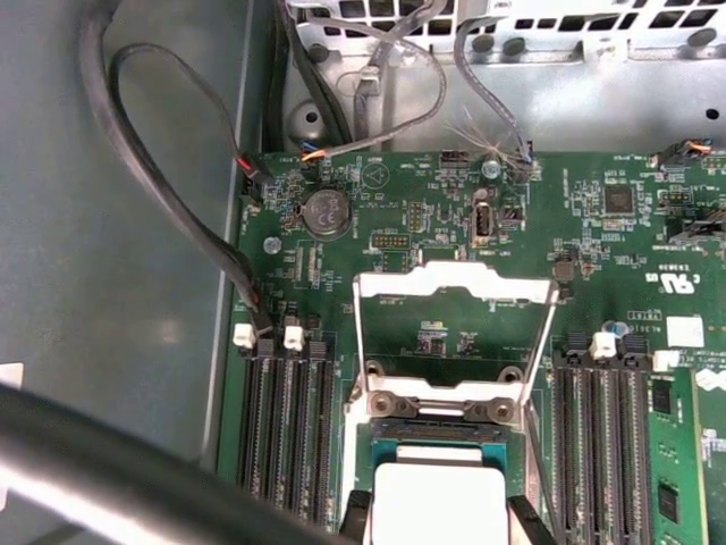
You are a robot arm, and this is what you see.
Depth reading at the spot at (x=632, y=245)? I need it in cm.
~18.2 centimetres
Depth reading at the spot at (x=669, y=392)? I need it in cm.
~15.2 centimetres
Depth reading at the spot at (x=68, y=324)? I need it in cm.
~10.6 centimetres
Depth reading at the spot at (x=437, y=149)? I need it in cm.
~21.1 centimetres
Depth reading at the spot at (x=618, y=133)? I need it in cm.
~20.6 centimetres
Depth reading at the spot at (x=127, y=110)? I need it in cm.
~12.5 centimetres
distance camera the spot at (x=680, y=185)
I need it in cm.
~18.4 centimetres
